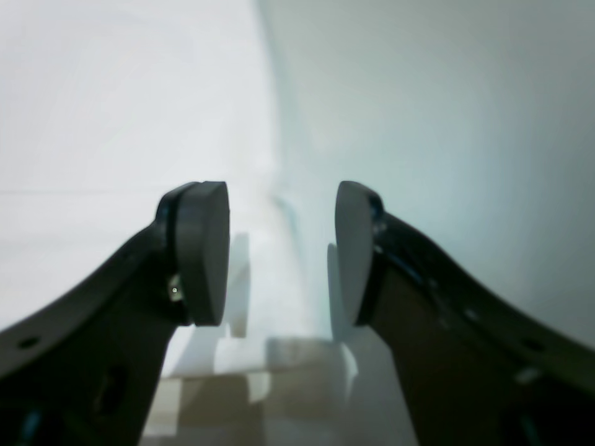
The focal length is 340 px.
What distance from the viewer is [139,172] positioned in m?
0.170

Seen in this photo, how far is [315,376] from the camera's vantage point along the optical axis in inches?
6.16

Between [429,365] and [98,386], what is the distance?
0.210 feet

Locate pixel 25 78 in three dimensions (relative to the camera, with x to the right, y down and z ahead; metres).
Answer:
(-0.142, -0.075, 0.177)

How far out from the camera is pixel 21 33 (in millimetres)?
181

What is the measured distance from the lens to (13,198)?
0.539 ft

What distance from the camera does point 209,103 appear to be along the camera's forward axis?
0.179 m

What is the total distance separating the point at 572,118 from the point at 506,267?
0.097 meters

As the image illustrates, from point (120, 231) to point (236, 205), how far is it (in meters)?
0.056

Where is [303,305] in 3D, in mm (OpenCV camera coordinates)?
(3, 39, 162)

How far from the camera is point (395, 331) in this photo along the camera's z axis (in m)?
0.081

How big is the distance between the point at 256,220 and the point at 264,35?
10.4 centimetres

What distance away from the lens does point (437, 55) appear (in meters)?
0.190

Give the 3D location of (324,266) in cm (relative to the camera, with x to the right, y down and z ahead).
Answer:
(1.3, 2.1, 16.6)

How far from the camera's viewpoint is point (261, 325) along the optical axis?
0.160 m

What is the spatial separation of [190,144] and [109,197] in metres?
0.047

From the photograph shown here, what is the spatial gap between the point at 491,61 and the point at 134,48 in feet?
0.652

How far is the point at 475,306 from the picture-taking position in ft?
0.202
